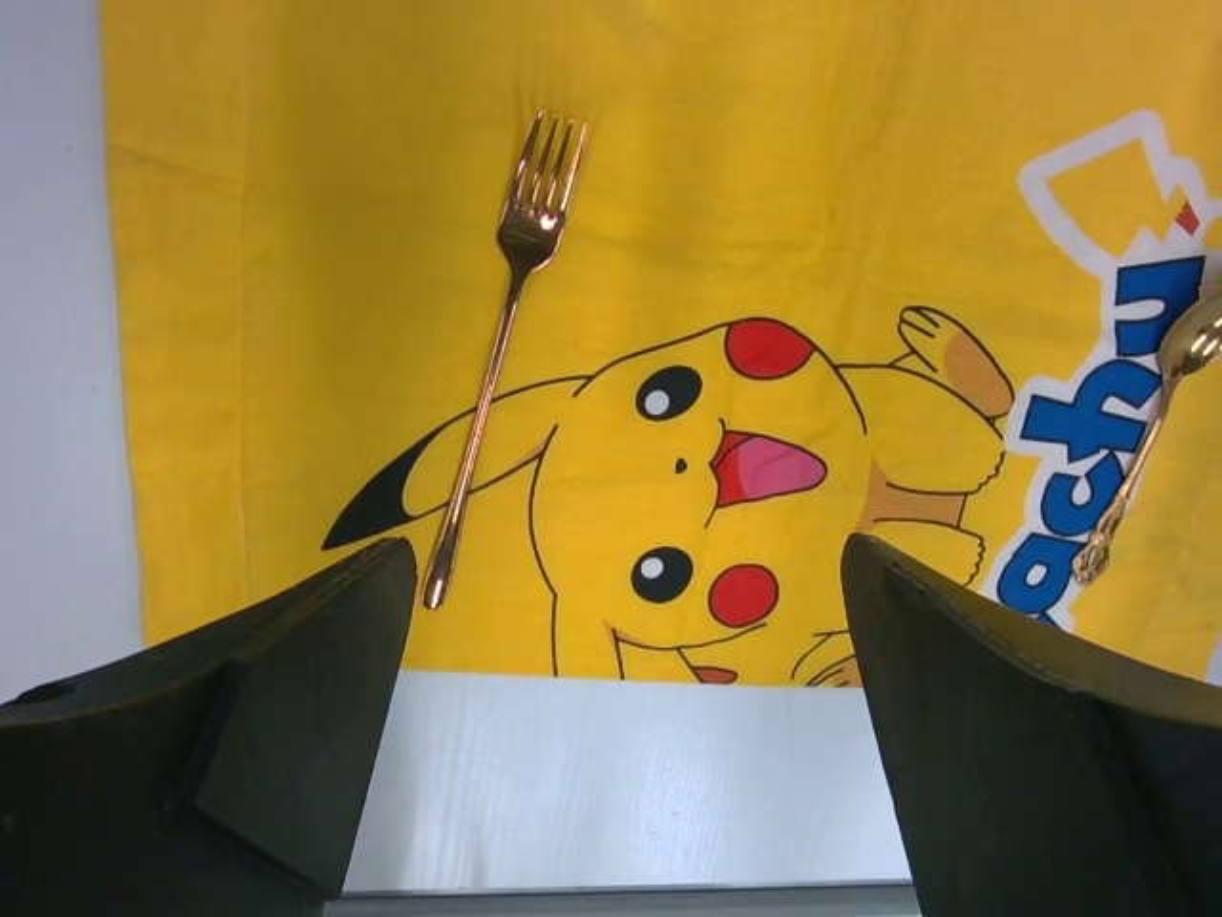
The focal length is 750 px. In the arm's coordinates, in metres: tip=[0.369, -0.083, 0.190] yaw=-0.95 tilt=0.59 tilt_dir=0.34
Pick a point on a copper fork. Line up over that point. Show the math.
Copper fork: at (493, 363)
Where the gripper would land: (556, 385)
Gap right in the picture ~ -0.025 m
Gap up in the picture ~ 0.009 m
Picture right, in the arm's axes = (cos(yaw), sin(yaw)) = (cos(-0.95), sin(-0.95)) = (0.582, -0.813)
Picture up, in the arm's axes = (-sin(yaw), cos(yaw)) = (0.813, 0.582)
Move = gap right * picture right + gap up * picture up = -0.025 * (0.582, -0.813) + 0.009 * (0.813, 0.582) = (-0.007, 0.026) m
New position = tip + move = (0.369, -0.083) + (-0.007, 0.026) = (0.362, -0.057) m
Length of the move = sqrt((-0.007)**2 + 0.026**2) = 0.027 m
Lined up already (within 0.02 m)? 0.027 >= 0.02, so no
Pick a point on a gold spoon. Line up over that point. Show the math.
Gold spoon: at (1192, 342)
Where the gripper would land: (556, 385)
Gap right in the picture ~ 0.296 m
Gap up in the picture ~ 0.008 m
Picture right, in the arm's axes = (cos(yaw), sin(yaw)) = (cos(-0.95), sin(-0.95)) = (0.582, -0.813)
Picture up, in the arm's axes = (-sin(yaw), cos(yaw)) = (0.813, 0.582)
Move = gap right * picture right + gap up * picture up = 0.296 * (0.582, -0.813) + 0.008 * (0.813, 0.582) = (0.179, -0.236) m
New position = tip + move = (0.369, -0.083) + (0.179, -0.236) = (0.548, -0.319) m
Length of the move = sqrt(0.179**2 + (-0.236)**2) = 0.296 m
Lined up already (within 0.02 m)? 0.296 >= 0.02, so no
